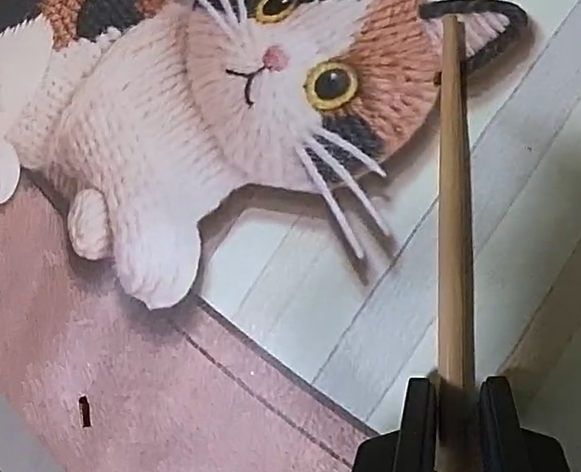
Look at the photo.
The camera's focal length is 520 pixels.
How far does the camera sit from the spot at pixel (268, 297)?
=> Looks like 13.5 centimeters.
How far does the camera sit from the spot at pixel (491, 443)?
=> Looks like 8.6 centimeters.
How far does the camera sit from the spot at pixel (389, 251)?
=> Looks like 12.8 centimeters.
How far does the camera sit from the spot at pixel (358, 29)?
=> Looks like 14.4 centimeters.
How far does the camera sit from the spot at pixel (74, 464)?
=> Looks like 14.6 centimeters.
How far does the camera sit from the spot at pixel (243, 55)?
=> Looks like 15.3 centimeters.
